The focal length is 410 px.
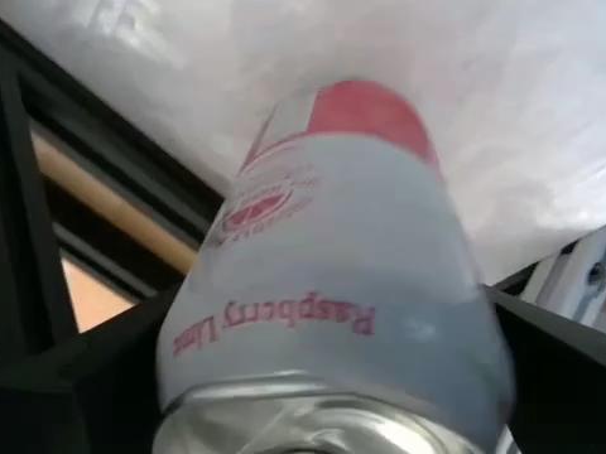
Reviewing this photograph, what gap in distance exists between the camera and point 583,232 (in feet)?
0.62

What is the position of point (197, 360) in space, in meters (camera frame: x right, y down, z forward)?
(-0.017, 0.021, 0.064)

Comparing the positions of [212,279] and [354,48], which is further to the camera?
[354,48]

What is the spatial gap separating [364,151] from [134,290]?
0.17m

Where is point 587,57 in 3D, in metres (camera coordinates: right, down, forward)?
(0.098, -0.059, 0.147)

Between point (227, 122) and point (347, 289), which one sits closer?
point (347, 289)

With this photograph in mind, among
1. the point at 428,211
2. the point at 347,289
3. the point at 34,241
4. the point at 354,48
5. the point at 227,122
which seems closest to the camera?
the point at 347,289

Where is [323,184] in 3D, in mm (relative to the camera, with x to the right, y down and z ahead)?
(4, -9, 85)

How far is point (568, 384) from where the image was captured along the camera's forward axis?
0.07m

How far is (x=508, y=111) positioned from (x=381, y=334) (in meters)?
0.13

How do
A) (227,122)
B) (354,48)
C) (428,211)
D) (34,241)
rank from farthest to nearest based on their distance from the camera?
(227,122) > (354,48) > (34,241) > (428,211)

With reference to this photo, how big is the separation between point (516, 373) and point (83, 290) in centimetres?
22.1

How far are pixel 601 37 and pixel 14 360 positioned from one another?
0.20 meters

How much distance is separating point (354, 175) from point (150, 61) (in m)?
0.11

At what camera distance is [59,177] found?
7.33 inches

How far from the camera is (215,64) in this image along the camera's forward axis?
0.16m

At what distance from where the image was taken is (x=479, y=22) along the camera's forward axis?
0.14 m

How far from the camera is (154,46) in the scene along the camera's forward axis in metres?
0.15

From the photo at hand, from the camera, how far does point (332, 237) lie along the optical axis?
7.2 centimetres

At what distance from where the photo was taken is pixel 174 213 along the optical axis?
0.18 m

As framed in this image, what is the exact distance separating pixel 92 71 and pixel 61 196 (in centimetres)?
6.4

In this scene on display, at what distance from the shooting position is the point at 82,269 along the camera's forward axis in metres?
0.21

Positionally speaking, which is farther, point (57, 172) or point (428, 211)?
point (57, 172)
